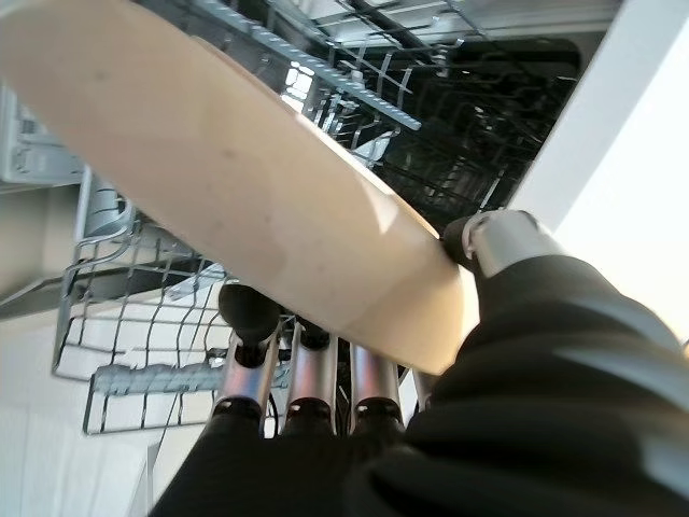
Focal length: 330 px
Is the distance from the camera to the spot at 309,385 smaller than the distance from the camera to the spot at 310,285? Nope.
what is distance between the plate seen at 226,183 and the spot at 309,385 0.070m.
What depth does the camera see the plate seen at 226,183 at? 0.072m.
